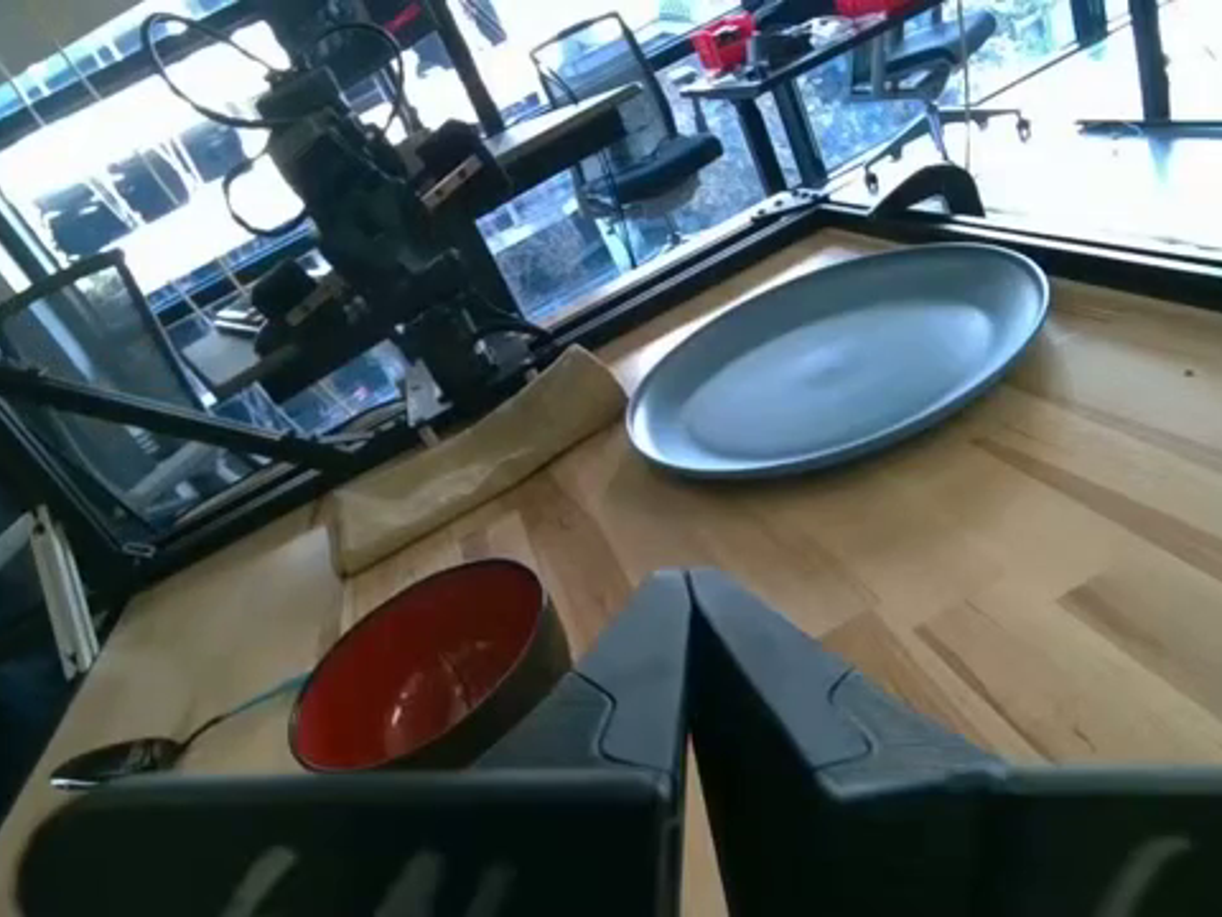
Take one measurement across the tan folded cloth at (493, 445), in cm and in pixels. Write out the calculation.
True span ≈ 24.5 cm
Opposite edges: (332, 544), (613, 373)
Apparent span = √((613 - 332)² + (544 - 373)²) = 329 px
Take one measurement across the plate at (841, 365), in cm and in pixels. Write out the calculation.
True span ≈ 25.9 cm
Opposite edges: (635, 447), (1044, 277)
Apparent span = √((1044 - 635)² + (447 - 277)²) = 443 px
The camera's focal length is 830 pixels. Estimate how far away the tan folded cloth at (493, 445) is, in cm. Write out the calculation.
Distance = focal length · true span / apparent span = 830 · 24.5 / 329 = 61.8 cm
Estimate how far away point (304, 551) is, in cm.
67.9
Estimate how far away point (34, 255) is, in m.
3.085
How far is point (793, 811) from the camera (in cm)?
6.3
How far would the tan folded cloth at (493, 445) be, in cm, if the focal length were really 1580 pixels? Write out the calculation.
Distance = focal length · true span / apparent span = 1580 · 24.5 / 329 = 117.7 cm
